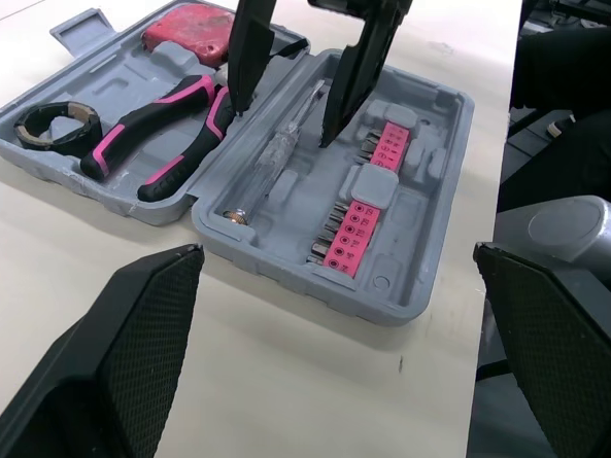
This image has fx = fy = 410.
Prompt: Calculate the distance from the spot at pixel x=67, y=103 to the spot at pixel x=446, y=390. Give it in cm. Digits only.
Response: 25.3

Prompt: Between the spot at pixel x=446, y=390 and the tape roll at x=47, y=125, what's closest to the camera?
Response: spot at pixel x=446, y=390

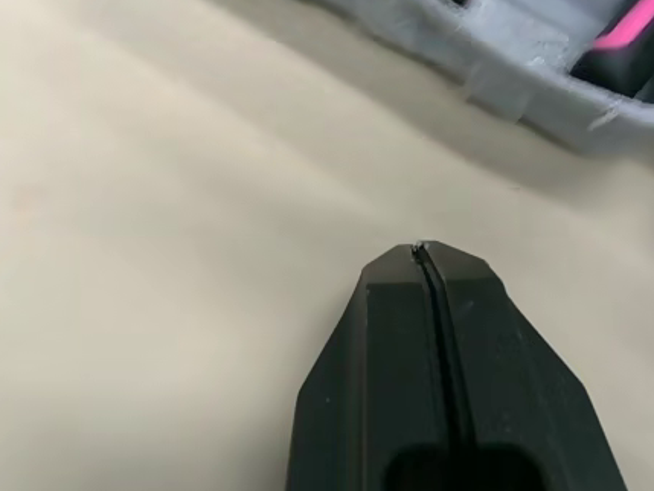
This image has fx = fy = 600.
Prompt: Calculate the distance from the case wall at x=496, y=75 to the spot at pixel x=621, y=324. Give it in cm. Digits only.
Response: 4.8

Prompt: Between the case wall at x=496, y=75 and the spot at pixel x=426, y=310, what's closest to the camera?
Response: spot at pixel x=426, y=310

